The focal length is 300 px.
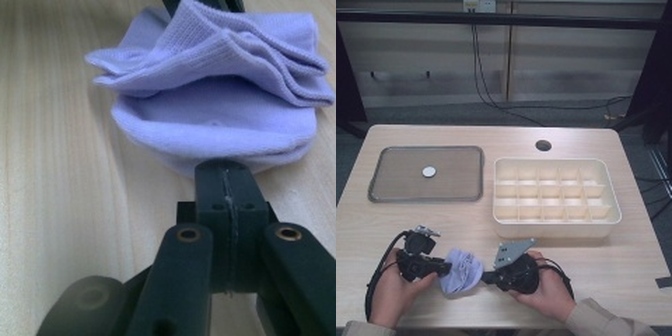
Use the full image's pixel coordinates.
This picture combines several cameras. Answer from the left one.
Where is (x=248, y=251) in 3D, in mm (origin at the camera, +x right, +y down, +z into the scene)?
(19, 19, 69)

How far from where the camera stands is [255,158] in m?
0.090

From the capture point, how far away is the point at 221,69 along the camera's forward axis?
10.7 centimetres

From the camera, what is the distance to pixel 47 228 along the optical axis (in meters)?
0.117

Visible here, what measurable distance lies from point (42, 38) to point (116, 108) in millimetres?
102

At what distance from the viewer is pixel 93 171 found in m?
0.127

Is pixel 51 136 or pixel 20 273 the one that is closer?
pixel 20 273

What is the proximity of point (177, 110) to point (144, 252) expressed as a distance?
0.052 meters

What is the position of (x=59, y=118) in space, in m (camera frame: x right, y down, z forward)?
(-0.050, -0.023, 0.145)

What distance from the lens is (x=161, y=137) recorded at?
9.0 cm

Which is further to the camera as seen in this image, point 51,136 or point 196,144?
point 51,136

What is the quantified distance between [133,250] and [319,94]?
8.8cm

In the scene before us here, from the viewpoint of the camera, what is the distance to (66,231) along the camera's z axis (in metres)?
0.115

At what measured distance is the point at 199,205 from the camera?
7.2cm

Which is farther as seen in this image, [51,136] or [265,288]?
[51,136]

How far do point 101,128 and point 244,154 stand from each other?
7.4 centimetres

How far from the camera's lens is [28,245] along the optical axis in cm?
11.4
